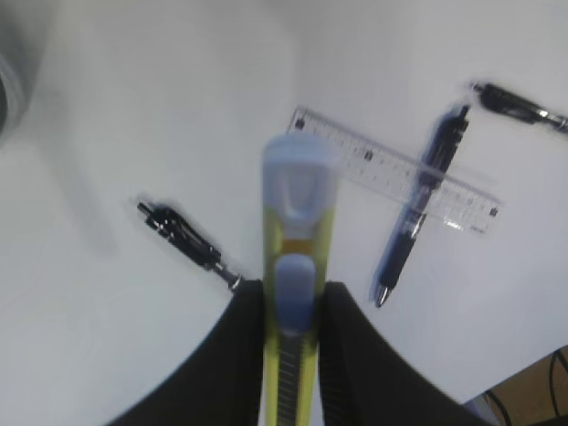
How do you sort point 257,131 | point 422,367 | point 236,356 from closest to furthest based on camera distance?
point 236,356
point 257,131
point 422,367

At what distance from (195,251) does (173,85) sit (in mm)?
98

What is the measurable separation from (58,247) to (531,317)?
0.347m

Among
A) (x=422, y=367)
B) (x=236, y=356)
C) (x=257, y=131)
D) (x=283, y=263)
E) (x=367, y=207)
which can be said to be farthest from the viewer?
(x=422, y=367)

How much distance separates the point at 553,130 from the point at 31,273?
35.4 cm

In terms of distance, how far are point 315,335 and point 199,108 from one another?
180 mm

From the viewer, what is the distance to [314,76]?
10.78 inches

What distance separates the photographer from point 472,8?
0.291m

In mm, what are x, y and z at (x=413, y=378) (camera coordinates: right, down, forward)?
(22, 28, 77)

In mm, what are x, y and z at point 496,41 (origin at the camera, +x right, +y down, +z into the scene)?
(143, -116, 302)

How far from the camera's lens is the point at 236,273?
0.289 meters

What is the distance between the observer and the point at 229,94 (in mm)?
262

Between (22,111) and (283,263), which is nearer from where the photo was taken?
(283,263)

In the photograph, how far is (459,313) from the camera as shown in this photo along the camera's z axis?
34.5 cm

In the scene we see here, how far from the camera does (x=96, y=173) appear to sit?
253 mm

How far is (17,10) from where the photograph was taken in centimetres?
22.4

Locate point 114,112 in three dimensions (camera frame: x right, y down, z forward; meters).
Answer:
(-0.094, -0.055, 0.248)

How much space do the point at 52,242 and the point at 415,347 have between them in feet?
0.849

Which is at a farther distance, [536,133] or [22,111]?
[536,133]

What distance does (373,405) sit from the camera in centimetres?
6.8

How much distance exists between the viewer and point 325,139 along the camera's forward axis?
0.274 meters

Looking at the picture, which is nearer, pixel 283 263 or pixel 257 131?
pixel 283 263
